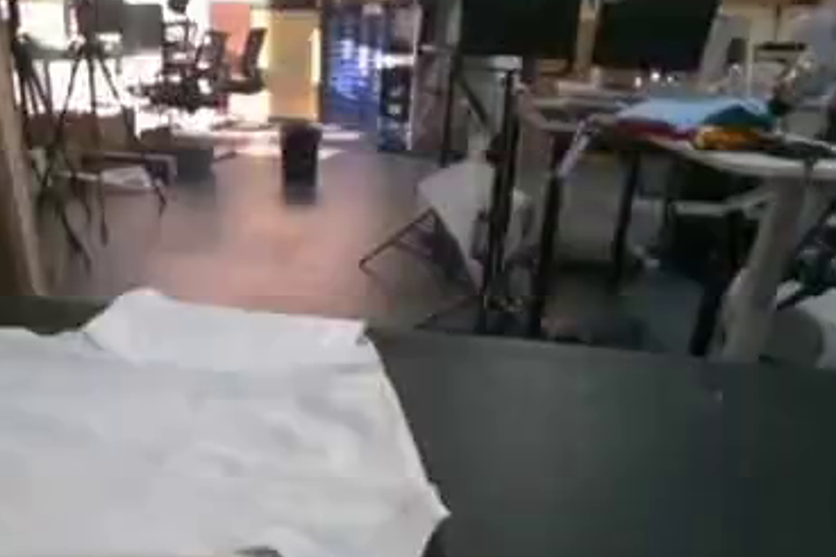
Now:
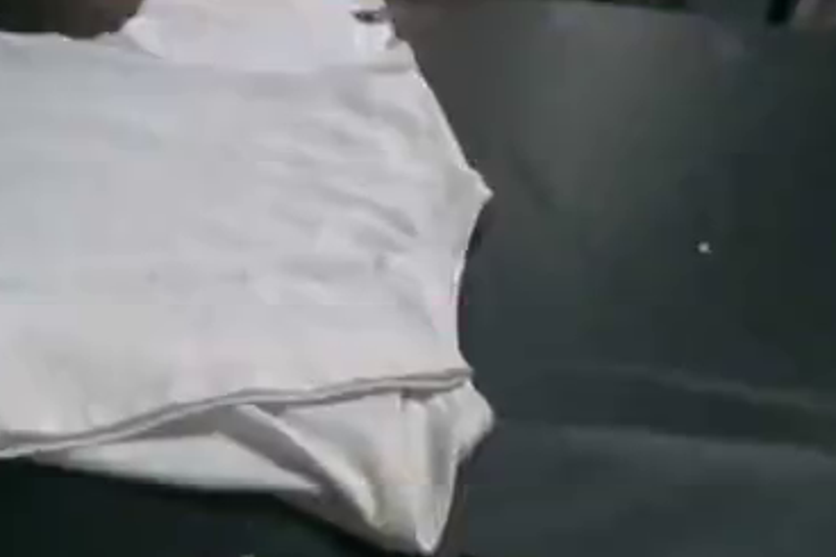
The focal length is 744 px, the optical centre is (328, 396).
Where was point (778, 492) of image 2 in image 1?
out of view
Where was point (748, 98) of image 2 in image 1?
[734, 459]
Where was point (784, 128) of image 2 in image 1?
[792, 503]
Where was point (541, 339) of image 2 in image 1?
out of view
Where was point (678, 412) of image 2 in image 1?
out of view
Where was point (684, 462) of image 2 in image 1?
out of view
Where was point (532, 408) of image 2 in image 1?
out of view
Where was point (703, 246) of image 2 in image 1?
out of view
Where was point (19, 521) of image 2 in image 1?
out of view
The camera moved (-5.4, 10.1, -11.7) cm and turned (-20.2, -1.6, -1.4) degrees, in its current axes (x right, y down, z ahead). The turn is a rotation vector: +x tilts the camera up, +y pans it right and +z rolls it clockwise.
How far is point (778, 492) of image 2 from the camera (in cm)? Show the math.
In image 1: out of view, so can't triangulate
Estimated depth ≈ 26.8 cm
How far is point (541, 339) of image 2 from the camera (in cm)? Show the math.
In image 1: out of view, so can't triangulate
Estimated depth ≈ 32.3 cm
